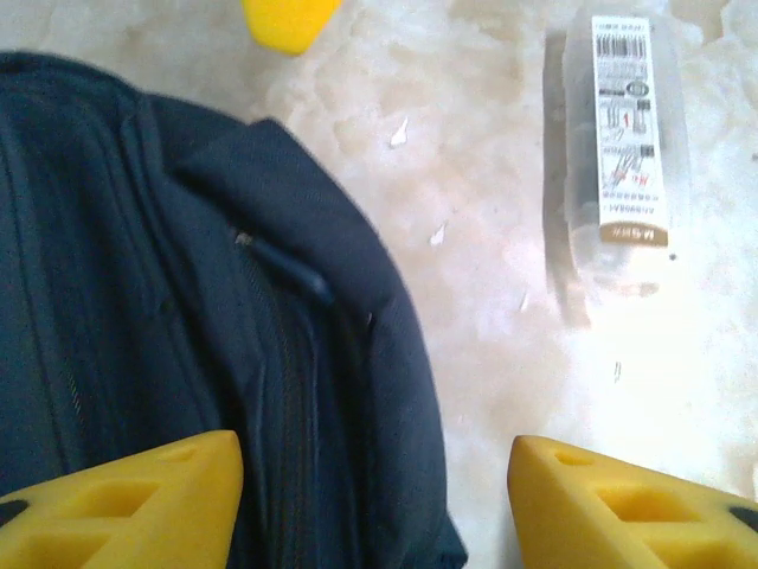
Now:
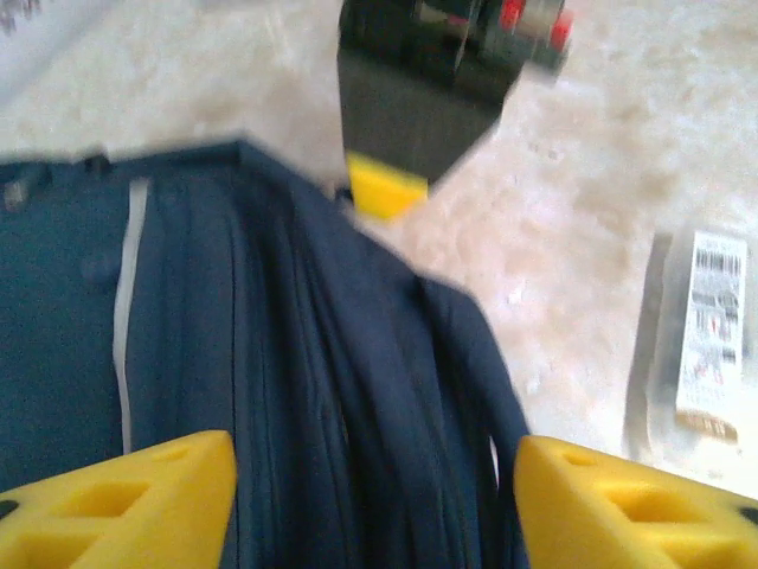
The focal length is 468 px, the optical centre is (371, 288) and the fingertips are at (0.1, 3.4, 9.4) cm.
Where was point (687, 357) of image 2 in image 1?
[604, 163]
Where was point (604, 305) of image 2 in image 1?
[503, 127]
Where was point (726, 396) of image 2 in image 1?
[651, 197]
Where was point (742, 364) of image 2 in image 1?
[661, 159]
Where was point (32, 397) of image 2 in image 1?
out of view
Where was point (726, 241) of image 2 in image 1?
[626, 20]
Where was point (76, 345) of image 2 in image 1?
out of view
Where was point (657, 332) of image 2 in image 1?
[566, 145]
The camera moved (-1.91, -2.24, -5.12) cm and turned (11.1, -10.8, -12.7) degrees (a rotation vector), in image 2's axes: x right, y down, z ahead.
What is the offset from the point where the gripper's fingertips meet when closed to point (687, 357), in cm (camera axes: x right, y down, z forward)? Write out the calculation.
Same point in image 1: (604, 163)
Lens distortion: small
With the camera's turn undone = (604, 163) rotated by (-11.1, 10.8, 12.7) degrees = (734, 316)
Parallax in x = 734 − 687 = 47 px
Pixels from centre = 734 − 371 = 363 px
Depth = (focal length × move right − pixels from centre × move ahead) / parallax = (468 × (-1.91) − 363 × (-5.12)) / 47 = (-893.88 − (-1858.56)) / 47 = 964.68 / 47 = 20.5 cm
Right of the camera ≈ 14.0 cm
Down from the camera ≈ 3.1 cm
Offset = (right, down, depth) − fingertips = (14.0, 3.1, 20.5) − (0.1, 3.4, 9.4) = (13.9, -0.3, 11.1) cm
Between the fingers? no
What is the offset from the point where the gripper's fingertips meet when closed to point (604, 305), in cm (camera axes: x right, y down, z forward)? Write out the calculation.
Same point in image 1: (503, 127)
Lens distortion: small
With the camera's turn undone = (503, 127) rotated by (-11.1, 10.8, 12.7) degrees = (621, 258)
Parallax in y = 258 − 305 = -47 px
Pixels from centre = 258 − 288 = -30 px
Depth = (focal length × move down − pixels from centre × move ahead) / parallax = (468 × (-2.24) − (-30) × (-5.12)) / (-47) = (-1048.32 − 153.6) / (-47) = -1201.92 / (-47) = 25.6 cm
Right of the camera = (x − centre x) × depth / focal length = (604 − 371) × 25.6 / 468 = 12.7 cm
Down from the camera = (y − centre y) × depth / focal length = (305 − 288) × 25.6 / 468 = 0.9 cm
Offset = (right, down, depth) − fingertips = (12.7, 0.9, 25.6) − (0.1, 3.4, 9.4) = (12.6, -2.5, 16.2) cm
Between the fingers? no
